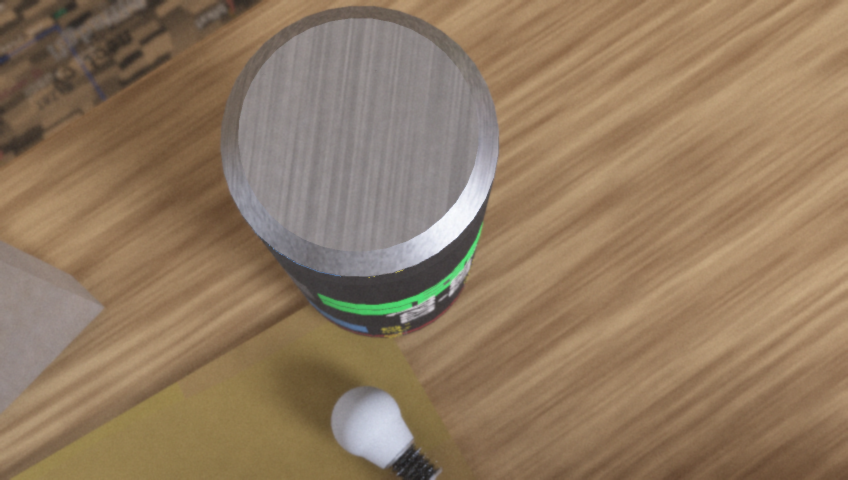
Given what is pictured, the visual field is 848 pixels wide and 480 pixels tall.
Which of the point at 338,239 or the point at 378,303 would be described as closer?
the point at 338,239

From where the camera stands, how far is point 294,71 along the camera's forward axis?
9.02 inches

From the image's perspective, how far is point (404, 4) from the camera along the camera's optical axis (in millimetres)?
375

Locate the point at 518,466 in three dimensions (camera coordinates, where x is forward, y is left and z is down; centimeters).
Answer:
(35.1, -2.7, 6.5)

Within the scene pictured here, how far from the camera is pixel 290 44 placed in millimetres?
230

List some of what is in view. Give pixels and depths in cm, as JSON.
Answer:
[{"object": "can", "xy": [364, 164], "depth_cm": 22.6}]

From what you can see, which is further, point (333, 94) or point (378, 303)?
point (378, 303)

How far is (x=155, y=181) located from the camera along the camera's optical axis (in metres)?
0.366

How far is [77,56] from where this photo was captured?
46.51 inches

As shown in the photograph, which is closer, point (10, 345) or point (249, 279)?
point (10, 345)

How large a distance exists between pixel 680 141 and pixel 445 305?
9.4 cm

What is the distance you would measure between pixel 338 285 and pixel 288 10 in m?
0.157

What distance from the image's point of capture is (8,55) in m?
1.182

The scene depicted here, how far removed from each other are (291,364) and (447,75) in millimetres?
148

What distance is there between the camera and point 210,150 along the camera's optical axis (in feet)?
1.205

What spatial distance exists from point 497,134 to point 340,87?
0.031 meters

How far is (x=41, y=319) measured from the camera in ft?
1.047

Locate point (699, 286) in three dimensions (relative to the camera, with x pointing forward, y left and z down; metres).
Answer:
(0.360, -0.082, 0.014)
